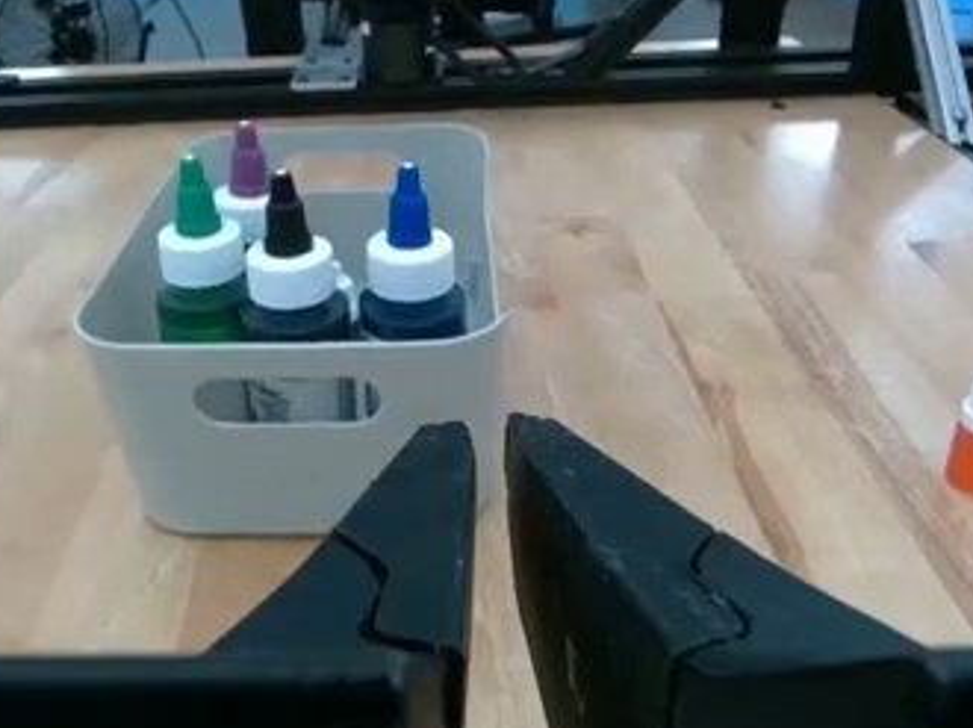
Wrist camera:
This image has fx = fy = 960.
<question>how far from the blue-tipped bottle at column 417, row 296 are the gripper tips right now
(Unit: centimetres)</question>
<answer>About 18.5 cm</answer>
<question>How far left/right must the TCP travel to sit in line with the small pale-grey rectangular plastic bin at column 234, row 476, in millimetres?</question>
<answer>60 mm left</answer>
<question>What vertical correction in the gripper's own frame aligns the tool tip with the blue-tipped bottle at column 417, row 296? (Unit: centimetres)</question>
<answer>5.1 cm down</answer>
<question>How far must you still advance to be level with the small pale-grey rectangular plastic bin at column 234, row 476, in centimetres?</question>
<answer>About 16.9 cm</answer>
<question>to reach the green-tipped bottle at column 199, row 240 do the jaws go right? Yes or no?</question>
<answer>No</answer>
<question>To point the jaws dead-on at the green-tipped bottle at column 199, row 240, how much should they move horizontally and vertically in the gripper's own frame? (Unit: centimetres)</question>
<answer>7.1 cm left / 3.7 cm down</answer>
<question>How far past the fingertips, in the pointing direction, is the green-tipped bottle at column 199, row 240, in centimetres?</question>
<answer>About 19.2 cm</answer>
